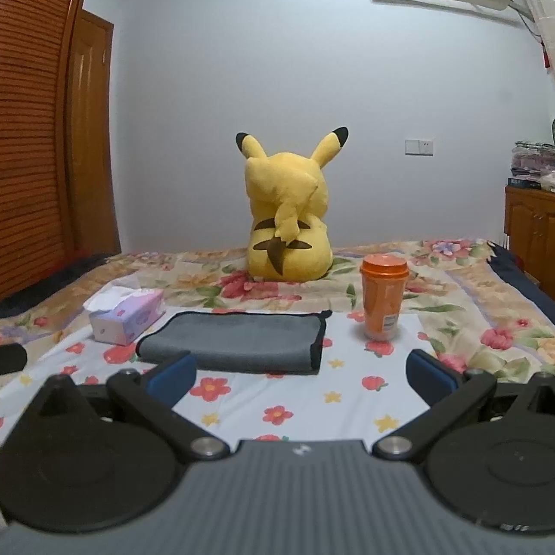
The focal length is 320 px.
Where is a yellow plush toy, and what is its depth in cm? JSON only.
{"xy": [285, 184], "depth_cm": 77.8}
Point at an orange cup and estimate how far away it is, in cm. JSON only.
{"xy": [383, 272], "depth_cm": 48.5}
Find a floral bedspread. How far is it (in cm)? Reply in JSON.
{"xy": [477, 320], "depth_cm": 60.0}
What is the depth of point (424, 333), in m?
0.543
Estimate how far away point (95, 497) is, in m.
0.035
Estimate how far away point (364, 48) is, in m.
1.480
